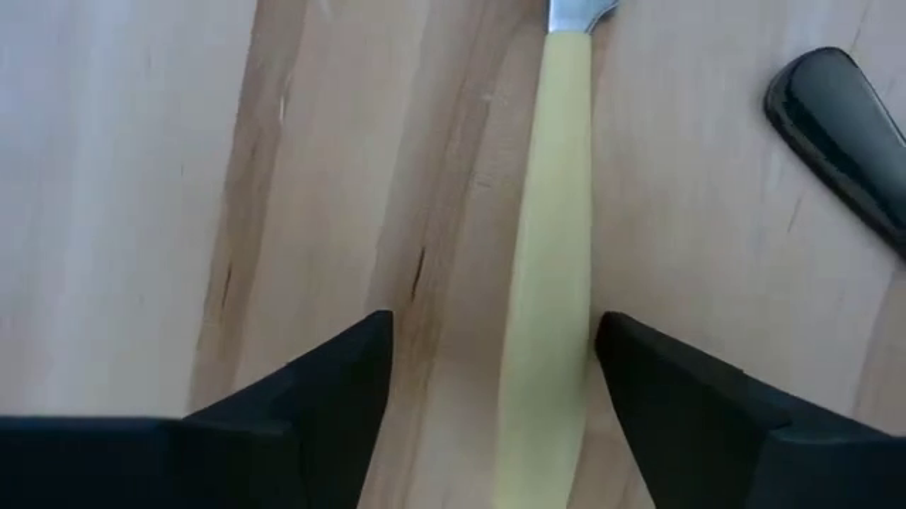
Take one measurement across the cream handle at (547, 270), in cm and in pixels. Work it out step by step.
Physical span ≈ 1.7 cm
Edges: (512, 269), (589, 273)
Apparent span = √((589 - 512)² + (273 - 269)²) = 77 px
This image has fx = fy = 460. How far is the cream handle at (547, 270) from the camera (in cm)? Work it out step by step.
Distance from the camera = focal length × physical span / apparent span = 460 × 1.7 / 77 = 10.2 cm
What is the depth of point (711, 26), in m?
0.097
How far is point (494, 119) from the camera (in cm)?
10.5
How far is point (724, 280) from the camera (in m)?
0.102
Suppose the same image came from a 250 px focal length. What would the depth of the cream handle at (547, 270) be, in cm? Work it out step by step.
Distance from the camera = focal length × physical span / apparent span = 250 × 1.7 / 77 = 5.5 cm
